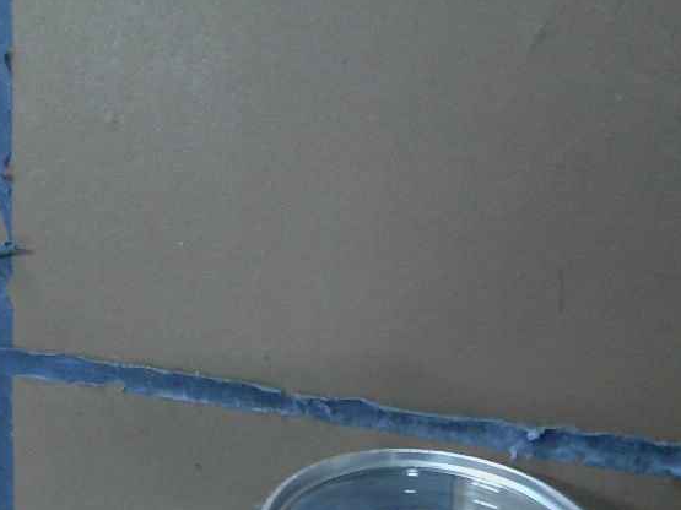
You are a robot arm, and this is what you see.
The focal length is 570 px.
Q: Which object lies further away from the lens, pixel (536, 129) or pixel (32, 218)?
Options: pixel (536, 129) | pixel (32, 218)
A: pixel (32, 218)
Q: What is the distance between pixel (536, 129) and pixel (93, 147), measured point to point?
Options: 87 millimetres | 131 millimetres
A: 131 millimetres
Q: Need depth of pixel (454, 131) from the camera.
Options: 70 millimetres | 153 millimetres
A: 153 millimetres
Q: what depth is pixel (353, 358) at
Options: 164 millimetres | 356 millimetres | 770 millimetres | 76 millimetres
A: 164 millimetres
Q: Is pixel (93, 147) less than 72 millimetres from the camera?
Options: Yes | No
A: No
Q: How far is pixel (333, 26) from where the picture was taken?
Options: 258 millimetres | 159 millimetres | 418 millimetres | 679 millimetres
A: 159 millimetres
